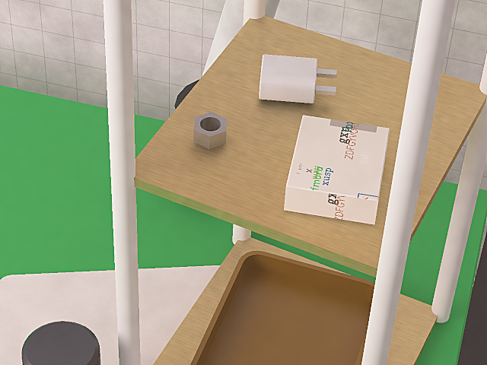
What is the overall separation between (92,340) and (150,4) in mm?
599

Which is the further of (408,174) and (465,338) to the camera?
(465,338)

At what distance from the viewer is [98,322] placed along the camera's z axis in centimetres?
127.0

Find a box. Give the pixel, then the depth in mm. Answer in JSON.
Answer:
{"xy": [337, 169], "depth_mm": 970}

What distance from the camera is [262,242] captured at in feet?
4.41

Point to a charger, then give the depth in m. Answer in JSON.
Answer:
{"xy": [293, 79], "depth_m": 1.047}

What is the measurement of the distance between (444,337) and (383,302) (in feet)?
1.17

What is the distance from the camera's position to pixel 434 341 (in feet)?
4.18

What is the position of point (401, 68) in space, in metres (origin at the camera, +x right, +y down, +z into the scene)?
(0.135, -0.097, 1.102)

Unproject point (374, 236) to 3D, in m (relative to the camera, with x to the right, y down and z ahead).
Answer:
(0.097, 0.040, 0.958)

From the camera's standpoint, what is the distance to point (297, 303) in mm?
1281

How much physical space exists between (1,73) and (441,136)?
851 mm

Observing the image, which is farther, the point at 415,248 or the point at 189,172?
the point at 415,248

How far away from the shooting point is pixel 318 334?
1253 millimetres

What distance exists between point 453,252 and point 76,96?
2.241 feet

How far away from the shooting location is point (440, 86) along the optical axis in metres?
1.09

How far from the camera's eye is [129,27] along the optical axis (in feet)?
2.93

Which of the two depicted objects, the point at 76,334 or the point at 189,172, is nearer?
the point at 189,172

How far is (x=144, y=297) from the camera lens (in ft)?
4.25
